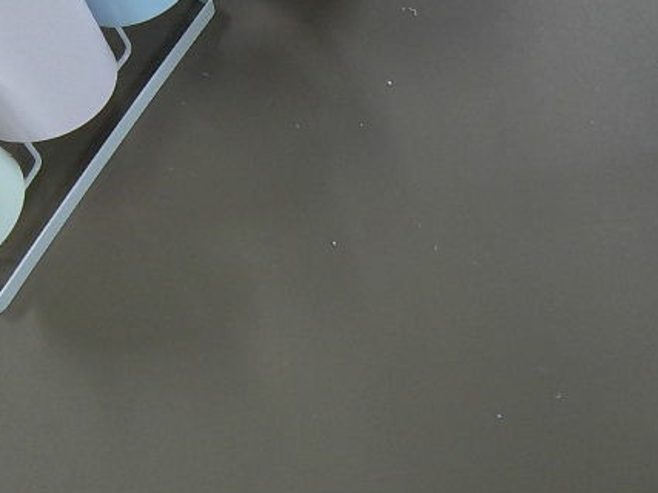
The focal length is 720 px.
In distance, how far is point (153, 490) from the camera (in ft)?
1.260

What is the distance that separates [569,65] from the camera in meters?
0.454

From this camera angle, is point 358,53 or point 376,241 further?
point 358,53

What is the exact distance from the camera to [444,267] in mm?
418

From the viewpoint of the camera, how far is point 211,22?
460 millimetres

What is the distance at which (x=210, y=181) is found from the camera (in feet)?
1.413

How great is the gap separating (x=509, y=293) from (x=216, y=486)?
193 millimetres

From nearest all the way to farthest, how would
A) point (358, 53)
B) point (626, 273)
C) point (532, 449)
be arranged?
point (532, 449), point (626, 273), point (358, 53)

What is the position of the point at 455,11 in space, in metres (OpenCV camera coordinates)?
(0.083, -0.155, 0.464)

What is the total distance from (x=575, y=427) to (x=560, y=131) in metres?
0.179

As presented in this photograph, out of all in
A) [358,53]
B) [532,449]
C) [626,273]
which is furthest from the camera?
[358,53]

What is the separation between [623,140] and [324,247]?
7.90 inches

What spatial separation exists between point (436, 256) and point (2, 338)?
0.246 meters

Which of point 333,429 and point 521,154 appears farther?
point 521,154

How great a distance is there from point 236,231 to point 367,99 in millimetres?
117

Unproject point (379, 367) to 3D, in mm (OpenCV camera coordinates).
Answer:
(29, 67, 402)

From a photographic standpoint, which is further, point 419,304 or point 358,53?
point 358,53

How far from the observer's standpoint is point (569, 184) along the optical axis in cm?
43.2

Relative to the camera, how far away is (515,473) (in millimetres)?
387

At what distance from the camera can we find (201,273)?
0.416 metres

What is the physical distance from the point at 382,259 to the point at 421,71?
12.7cm

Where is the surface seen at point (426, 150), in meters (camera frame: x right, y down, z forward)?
(0.060, -0.059, 0.438)

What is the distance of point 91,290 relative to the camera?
0.412 meters
